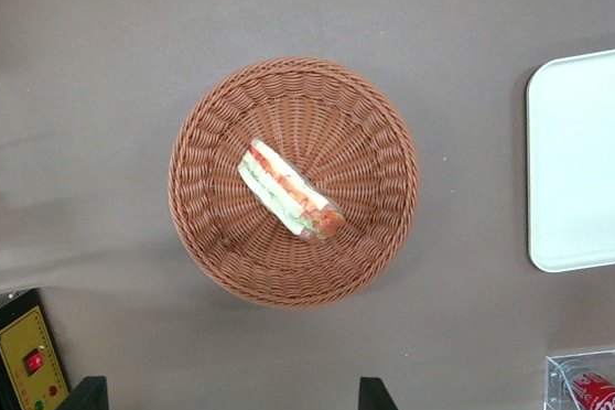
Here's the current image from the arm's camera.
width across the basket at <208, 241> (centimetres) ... 29.0
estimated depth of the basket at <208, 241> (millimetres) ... 543
